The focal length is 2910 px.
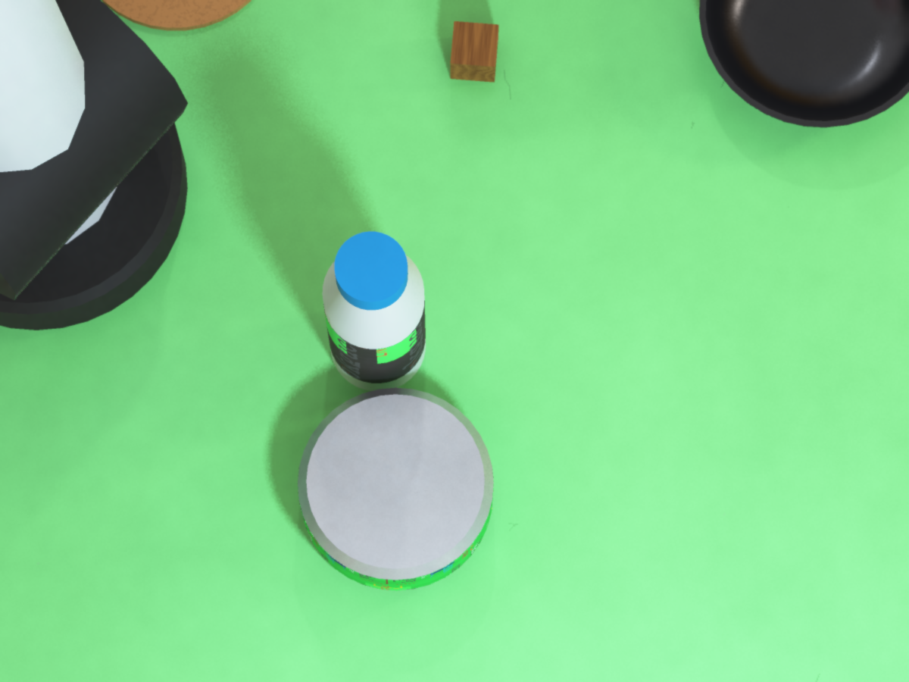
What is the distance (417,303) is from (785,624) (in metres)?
0.221

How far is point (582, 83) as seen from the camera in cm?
134.3

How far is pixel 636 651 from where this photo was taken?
1.275m

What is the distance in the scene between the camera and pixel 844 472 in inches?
51.01

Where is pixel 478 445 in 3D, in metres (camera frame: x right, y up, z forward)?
(0.010, -0.045, 1.263)

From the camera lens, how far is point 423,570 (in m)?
1.250

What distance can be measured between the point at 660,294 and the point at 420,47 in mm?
161

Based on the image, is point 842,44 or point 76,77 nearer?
point 76,77

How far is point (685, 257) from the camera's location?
132.1 centimetres

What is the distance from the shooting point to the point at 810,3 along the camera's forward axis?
4.425 ft

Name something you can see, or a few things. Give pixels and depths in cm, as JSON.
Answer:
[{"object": "block", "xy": [474, 51], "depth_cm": 132.5}]

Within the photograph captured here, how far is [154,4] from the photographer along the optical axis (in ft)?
4.422

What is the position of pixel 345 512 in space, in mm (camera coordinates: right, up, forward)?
(-47, -74, 1255)

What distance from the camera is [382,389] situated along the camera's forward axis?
127.2cm

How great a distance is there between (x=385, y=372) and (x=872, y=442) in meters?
0.220

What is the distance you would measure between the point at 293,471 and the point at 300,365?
4.9 centimetres
